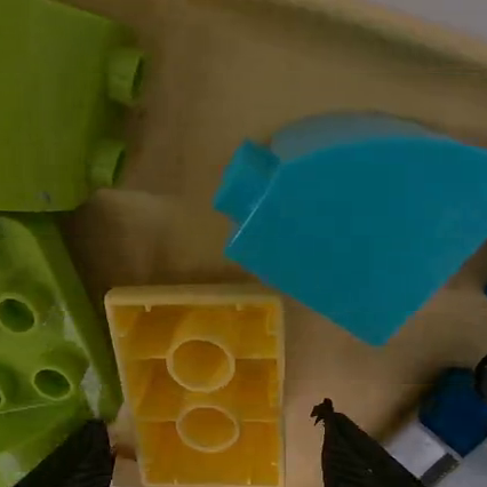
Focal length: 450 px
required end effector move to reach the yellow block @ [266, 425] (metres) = right 0.011; up 0.003; forward 0.001
